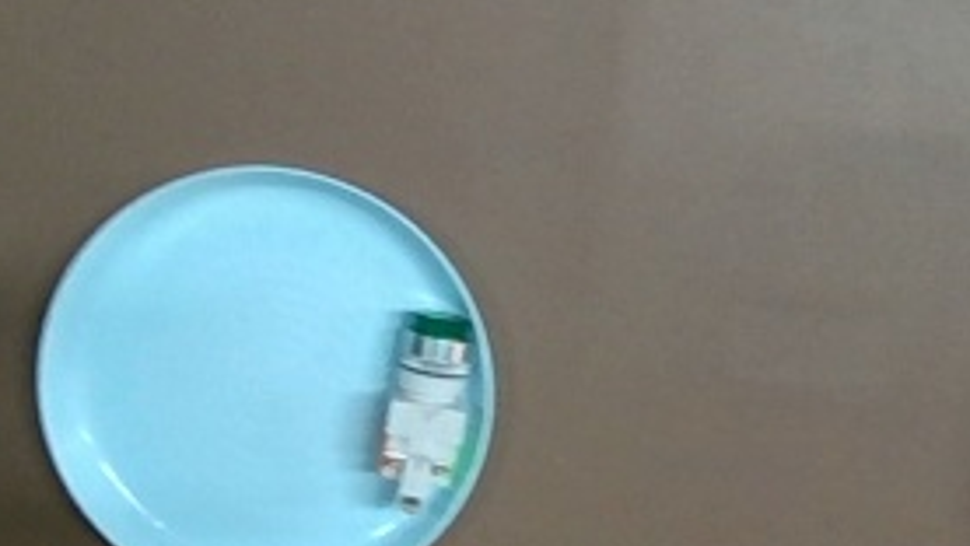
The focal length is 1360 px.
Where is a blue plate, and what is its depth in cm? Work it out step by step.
Location: (225, 323)
Opposite edges: (40, 385), (492, 385)
Size in pixels = 492 − 40 = 452 px
True size ≈ 18.6 cm
Distance from the camera = focal length × true size ÷ size in pixels = 1360 × 18.6 ÷ 452 = 56.0 cm
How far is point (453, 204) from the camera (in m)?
0.56
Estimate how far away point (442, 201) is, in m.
0.56
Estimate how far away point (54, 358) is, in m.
0.56
